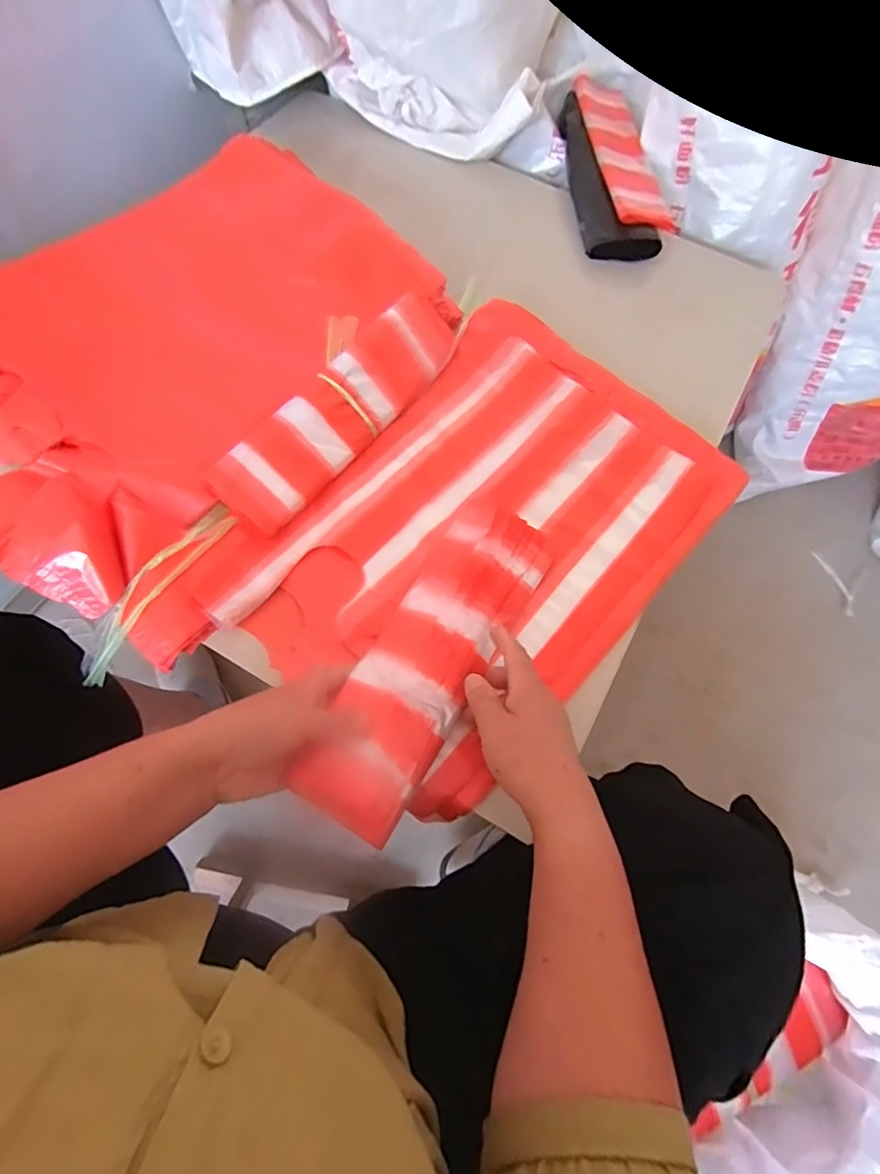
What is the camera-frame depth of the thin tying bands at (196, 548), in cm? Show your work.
Edge pixels: (228, 510), (85, 683)
Real span parallel to the image plane: about 21.7 cm
Span in the image = sqrt((228 - 85)^2 + (683 - 510)^2) = 224 px
Focal length: about 530 px
Depth = focal length * real span / span in the image = 530 * 21.7 / 224 = 51.3 cm
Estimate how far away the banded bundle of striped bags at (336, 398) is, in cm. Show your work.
Edge pixels: (232, 514), (453, 303)
Real span parallel to the image plane: about 32.1 cm
Span in the image = sqrt((453 - 232)^2 + (514 - 303)^2) = 306 px
Depth = focal length * real span / span in the image = 530 * 32.1 / 306 = 55.6 cm
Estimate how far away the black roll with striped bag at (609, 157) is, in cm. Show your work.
Edge pixels: (584, 75), (637, 261)
Real span parallel to the image plane: about 27.3 cm
Span in the image = sqrt((637 - 584)^2 + (261 - 75)^2) = 193 px
Depth = focal length * real span / span in the image = 530 * 27.3 / 193 = 75.0 cm
